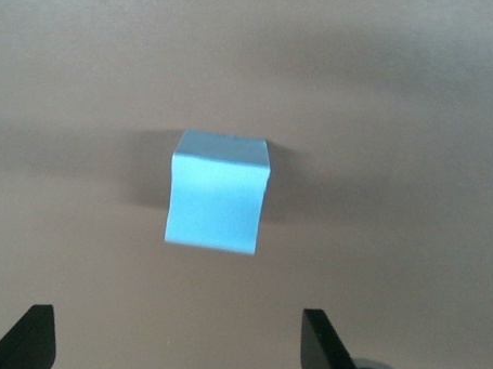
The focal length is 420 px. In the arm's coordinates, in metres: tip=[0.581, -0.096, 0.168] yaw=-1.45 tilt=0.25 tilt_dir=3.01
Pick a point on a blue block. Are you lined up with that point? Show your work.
Blue block: pixel (219, 193)
Where the gripper would land: (198, 217)
Gap right in the picture ~ 0.013 m
Gap up in the picture ~ 0.017 m
Picture right, in the arm's axes = (cos(yaw), sin(yaw)) = (cos(-1.45), sin(-1.45)) = (0.121, -0.993)
Picture up, in the arm's axes = (-sin(yaw), cos(yaw)) = (0.993, 0.121)
Move = gap right * picture right + gap up * picture up = 0.013 * (0.121, -0.993) + 0.017 * (0.993, 0.121) = (0.018, -0.011) m
Target = tip + move = (0.581, -0.096) + (0.018, -0.011) = (0.599, -0.107) m
Length of the move = sqrt(0.018**2 + (-0.011)**2) = 0.021 m
Lined up (within 0.02 m)? 0.021 >= 0.02, so no
